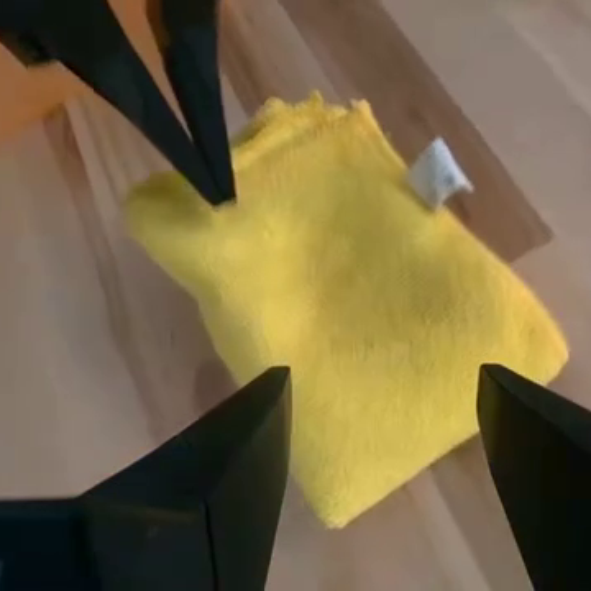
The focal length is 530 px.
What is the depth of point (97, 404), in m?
0.23
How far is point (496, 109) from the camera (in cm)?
24.4
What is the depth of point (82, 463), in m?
0.23
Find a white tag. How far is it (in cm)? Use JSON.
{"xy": [437, 178], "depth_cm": 20.4}
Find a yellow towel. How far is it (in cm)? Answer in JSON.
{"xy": [350, 289], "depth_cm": 20.4}
